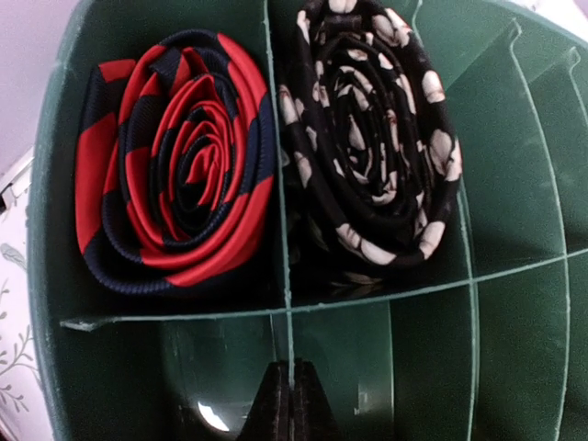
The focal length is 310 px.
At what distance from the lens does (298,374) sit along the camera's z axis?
0.271 feet

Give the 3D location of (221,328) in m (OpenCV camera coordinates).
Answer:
(-0.032, 0.052, 0.138)

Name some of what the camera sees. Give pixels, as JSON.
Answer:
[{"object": "black-and-white tie", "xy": [372, 148]}, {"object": "red-and-navy striped tie", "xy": [175, 165]}]

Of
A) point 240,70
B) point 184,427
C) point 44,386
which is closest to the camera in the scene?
point 44,386

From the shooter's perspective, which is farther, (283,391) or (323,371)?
(323,371)

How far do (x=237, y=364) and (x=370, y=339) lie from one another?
0.07m

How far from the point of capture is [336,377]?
146 millimetres

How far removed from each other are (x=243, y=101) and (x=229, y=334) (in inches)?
4.11

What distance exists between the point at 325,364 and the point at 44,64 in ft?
0.82

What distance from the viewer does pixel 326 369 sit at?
0.479 feet

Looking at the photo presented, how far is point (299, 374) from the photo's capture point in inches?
3.25

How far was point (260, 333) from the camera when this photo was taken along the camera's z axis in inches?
5.55

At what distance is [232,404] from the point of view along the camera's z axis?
13.6 centimetres

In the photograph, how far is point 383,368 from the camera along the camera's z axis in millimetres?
145

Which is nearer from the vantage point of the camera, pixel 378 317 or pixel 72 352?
pixel 72 352

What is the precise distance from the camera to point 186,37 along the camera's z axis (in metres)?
0.09

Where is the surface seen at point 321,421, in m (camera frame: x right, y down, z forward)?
(0.007, 0.047, 0.061)
